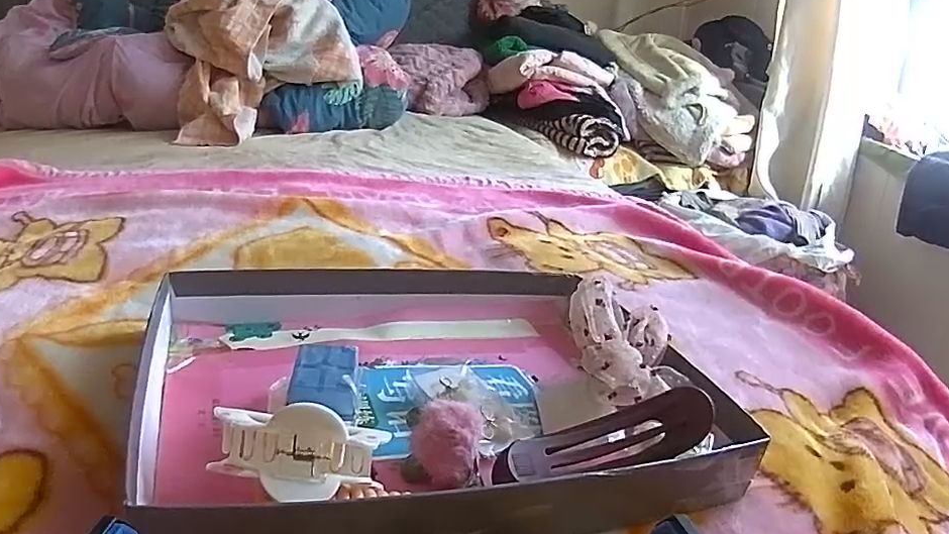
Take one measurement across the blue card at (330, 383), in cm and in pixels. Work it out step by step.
Physical size ≈ 3.2 cm
Edge pixels: (286, 381), (357, 385)
Size in the image = √((357 − 286)² + (385 − 381)²) = 71 px
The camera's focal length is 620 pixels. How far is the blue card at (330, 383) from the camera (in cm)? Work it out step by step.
Depth = focal length × physical size / size in the image = 620 × 3.2 / 71 = 27.9 cm
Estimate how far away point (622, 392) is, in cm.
29.5
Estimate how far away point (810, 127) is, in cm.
147.0
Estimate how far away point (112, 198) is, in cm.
61.2
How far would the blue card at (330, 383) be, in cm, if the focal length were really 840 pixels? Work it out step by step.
Depth = focal length × physical size / size in the image = 840 × 3.2 / 71 = 37.9 cm
